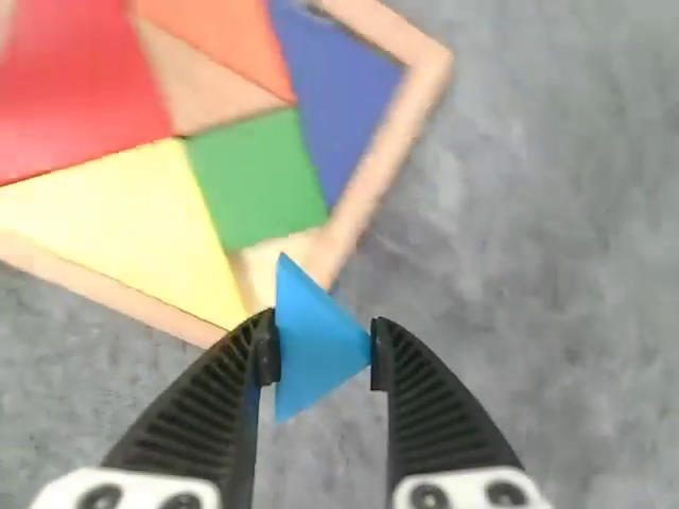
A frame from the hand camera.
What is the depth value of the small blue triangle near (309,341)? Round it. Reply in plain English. Approximately 5 inches.
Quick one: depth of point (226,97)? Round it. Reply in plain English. I'd say 6 inches.
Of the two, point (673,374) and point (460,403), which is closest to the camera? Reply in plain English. The closer one is point (460,403).
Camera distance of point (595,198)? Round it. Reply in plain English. 7 inches or so.
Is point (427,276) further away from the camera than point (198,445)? yes
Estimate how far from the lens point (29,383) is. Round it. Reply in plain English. Around 7 inches.
